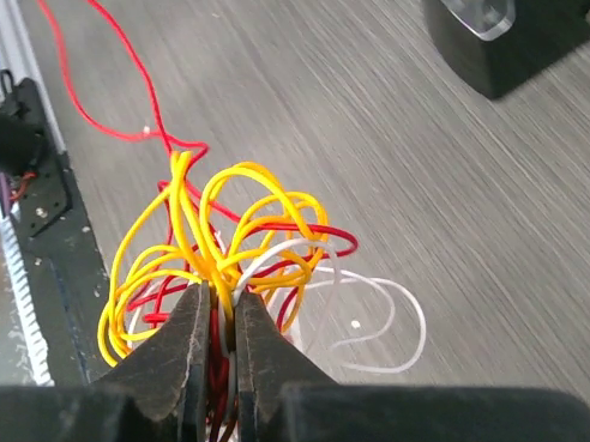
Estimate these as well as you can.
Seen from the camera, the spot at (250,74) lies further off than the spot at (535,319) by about 13 centimeters.
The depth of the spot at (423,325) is 35 centimeters.
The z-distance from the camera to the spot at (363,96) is 40 centimeters.
